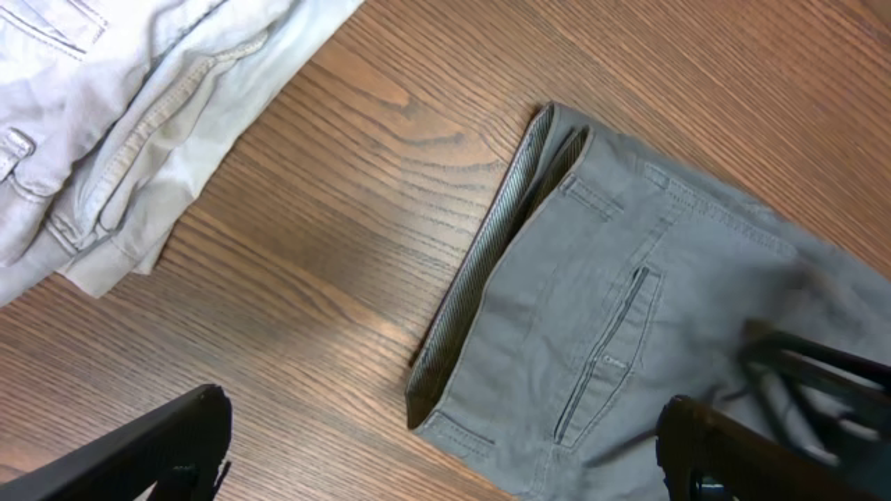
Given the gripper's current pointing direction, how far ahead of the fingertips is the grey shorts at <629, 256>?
The axial distance from the jaws to the grey shorts at <629, 256> is 20.3 cm.
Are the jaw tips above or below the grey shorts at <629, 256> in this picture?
In the picture, the jaw tips are below the grey shorts at <629, 256>.
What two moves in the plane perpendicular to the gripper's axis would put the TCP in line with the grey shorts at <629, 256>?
Aligning the claw with the grey shorts at <629, 256> in the gripper's own frame takes 12.4 cm to the right and 6.5 cm down.
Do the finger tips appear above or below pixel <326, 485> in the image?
The finger tips appear above pixel <326, 485> in the image.
